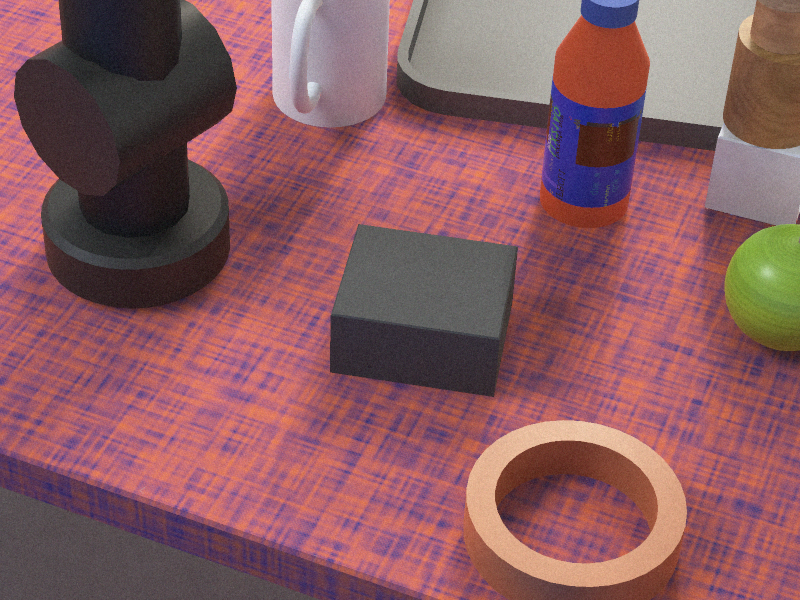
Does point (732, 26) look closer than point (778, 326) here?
No

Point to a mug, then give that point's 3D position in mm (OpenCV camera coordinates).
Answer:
(330, 59), at (-40, -140, 1067)

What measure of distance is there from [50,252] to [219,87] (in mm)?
132

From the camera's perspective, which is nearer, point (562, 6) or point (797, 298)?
point (797, 298)

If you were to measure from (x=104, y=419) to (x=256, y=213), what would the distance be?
0.579 feet

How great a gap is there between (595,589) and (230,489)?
0.18 m

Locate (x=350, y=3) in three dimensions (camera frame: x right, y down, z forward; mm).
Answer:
(-28, -168, 1044)

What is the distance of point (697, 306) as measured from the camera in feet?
3.26

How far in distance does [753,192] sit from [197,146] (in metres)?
0.32

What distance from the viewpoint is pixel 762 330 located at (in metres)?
0.94

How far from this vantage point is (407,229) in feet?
3.39

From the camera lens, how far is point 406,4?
3.942ft

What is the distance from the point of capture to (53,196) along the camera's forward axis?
3.242ft

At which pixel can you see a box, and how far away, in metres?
(423, 310), 0.922 metres

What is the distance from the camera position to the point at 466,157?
108.3cm

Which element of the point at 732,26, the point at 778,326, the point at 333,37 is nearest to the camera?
the point at 778,326

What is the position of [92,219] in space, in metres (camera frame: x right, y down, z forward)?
(-0.162, -0.042, 0.968)

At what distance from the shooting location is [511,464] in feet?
2.87

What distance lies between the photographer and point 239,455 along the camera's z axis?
0.90 metres
